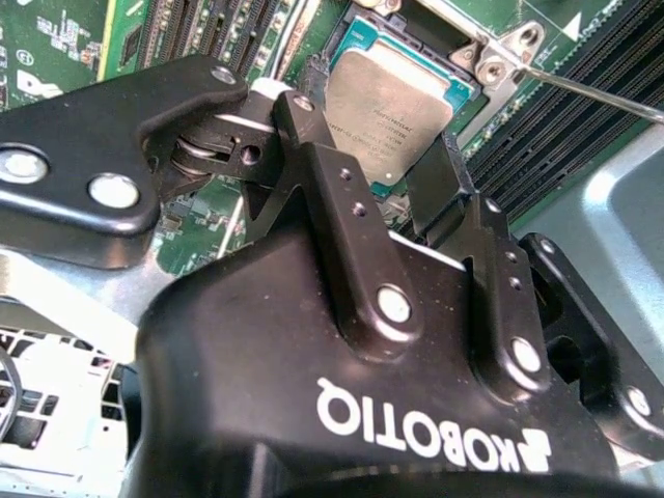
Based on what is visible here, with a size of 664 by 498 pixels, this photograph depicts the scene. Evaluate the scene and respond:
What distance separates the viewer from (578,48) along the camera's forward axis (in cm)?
12.9

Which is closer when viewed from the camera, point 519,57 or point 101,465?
point 519,57

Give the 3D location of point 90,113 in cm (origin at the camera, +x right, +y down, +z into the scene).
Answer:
(-4.0, -2.2, 6.7)

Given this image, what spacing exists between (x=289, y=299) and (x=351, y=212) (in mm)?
21

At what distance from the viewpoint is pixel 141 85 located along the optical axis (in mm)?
79

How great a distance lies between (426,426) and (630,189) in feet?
0.484

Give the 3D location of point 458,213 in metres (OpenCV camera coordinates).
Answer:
(0.035, -0.010, 0.114)

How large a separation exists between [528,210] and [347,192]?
0.428 ft

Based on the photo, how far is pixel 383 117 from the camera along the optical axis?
13.2 centimetres

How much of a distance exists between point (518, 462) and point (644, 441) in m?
0.037

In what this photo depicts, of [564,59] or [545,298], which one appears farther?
[564,59]

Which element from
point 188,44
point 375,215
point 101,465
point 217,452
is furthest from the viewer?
point 101,465

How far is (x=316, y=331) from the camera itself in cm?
6.0

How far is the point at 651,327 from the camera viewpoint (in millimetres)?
129

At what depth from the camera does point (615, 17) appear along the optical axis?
12.2 cm

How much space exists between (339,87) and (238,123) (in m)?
0.042

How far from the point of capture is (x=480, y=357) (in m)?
0.069

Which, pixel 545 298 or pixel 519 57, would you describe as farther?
pixel 519 57

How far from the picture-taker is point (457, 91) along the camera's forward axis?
0.443 ft

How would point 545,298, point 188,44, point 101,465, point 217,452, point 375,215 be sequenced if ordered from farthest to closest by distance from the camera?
point 101,465
point 188,44
point 545,298
point 375,215
point 217,452

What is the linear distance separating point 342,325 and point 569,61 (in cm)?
12.6

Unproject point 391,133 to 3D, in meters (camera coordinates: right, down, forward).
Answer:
(0.020, -0.038, 0.136)

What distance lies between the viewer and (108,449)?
0.217 metres
